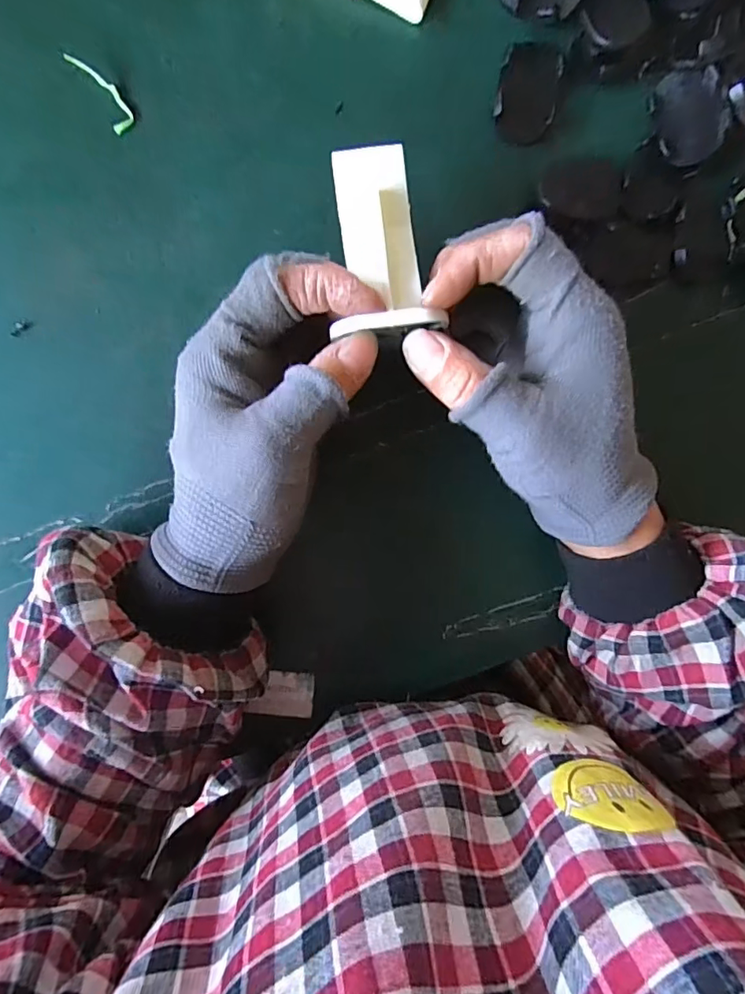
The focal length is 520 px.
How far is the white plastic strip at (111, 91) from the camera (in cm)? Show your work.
Edge pixels: (65, 52), (122, 135)
Real span ≈ 4.7 cm
Span in pixels = √((122 - 65)² + (135 - 52)²) = 101 px
Depth = focal length × real span / span in pixels = 520 × 4.7 / 101 = 24.2 cm
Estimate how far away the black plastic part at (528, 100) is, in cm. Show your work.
Edge pixels: (537, 42), (519, 146)
Real span ≈ 5.1 cm
Span in pixels = √((537 - 519)² + (146 - 42)²) = 106 px
Depth = focal length × real span / span in pixels = 520 × 5.1 / 106 = 25.0 cm
